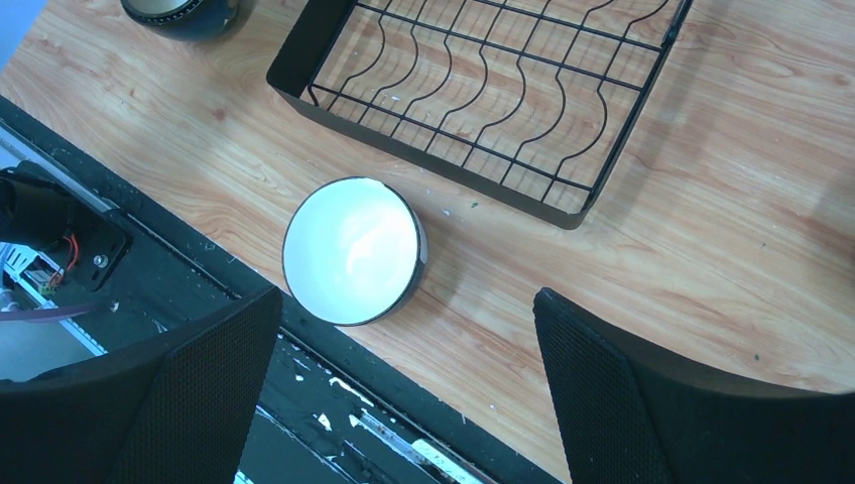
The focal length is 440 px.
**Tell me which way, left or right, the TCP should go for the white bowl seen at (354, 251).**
left

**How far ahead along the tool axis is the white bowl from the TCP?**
0.149 m

